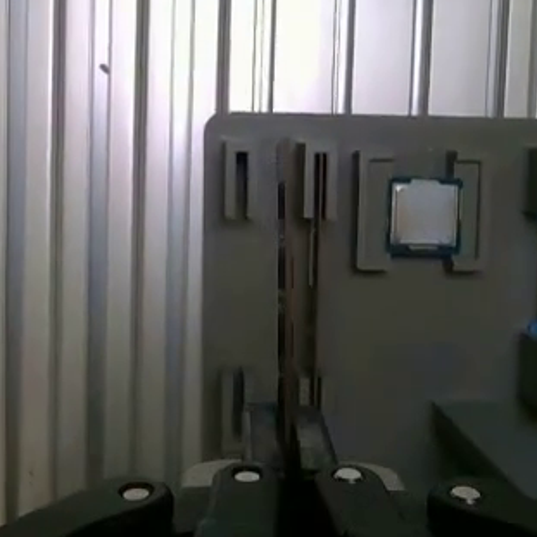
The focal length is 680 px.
Prompt: What's the grasp width for the small square silver chip? Round it.
Response: 0.03 m

Prompt: What's the z-distance of the grey fixture plate from the camera? Round it.
Response: 0.33 m

